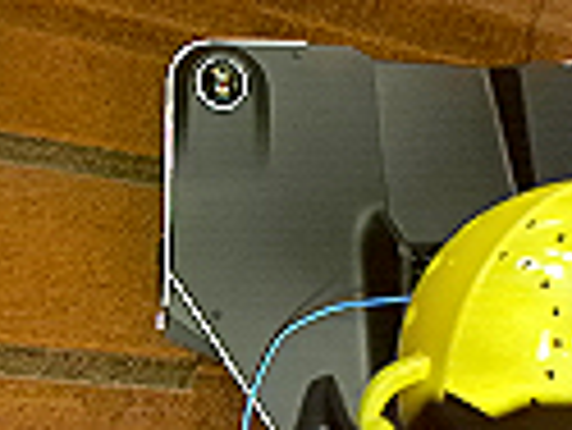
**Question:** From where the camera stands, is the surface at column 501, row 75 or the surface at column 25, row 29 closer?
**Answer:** The surface at column 501, row 75.

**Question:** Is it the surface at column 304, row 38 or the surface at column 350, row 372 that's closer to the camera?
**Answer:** The surface at column 350, row 372.

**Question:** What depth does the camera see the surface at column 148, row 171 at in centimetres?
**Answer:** About 69.5 cm.

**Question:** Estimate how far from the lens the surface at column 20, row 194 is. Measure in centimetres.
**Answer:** About 66.4 cm.

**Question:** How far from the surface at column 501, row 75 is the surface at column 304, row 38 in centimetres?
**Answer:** About 36.3 cm.

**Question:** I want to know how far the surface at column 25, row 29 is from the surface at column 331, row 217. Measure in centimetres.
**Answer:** About 60.1 cm.

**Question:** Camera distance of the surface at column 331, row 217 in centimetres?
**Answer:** About 43.8 cm.

